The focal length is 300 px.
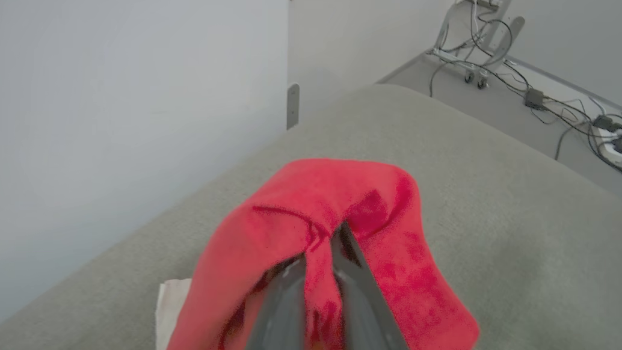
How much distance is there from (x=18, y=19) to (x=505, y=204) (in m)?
0.56

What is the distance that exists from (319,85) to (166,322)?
567 mm

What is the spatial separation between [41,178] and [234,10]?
0.970 ft

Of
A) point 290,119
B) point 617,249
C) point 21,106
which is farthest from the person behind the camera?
point 290,119

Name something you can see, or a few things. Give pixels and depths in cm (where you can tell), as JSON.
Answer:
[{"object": "pale wall", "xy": [88, 91], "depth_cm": 31.0}, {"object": "floor", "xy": [413, 76]}]

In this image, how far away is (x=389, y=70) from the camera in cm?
90.3

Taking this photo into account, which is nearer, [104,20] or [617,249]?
[104,20]

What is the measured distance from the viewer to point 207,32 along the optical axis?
1.209 ft

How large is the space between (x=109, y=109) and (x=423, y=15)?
0.87 m

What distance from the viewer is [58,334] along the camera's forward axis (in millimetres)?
232

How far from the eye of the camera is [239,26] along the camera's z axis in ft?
1.30

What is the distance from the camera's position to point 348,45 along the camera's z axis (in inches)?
27.05

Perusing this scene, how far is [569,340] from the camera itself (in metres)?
0.28

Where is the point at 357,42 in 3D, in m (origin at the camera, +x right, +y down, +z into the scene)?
(0.109, -0.316, 0.704)

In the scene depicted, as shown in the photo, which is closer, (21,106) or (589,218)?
(21,106)

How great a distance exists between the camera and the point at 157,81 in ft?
1.17

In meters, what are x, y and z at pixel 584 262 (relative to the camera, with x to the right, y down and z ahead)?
(0.343, 0.110, 0.347)

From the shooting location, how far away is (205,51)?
381 mm
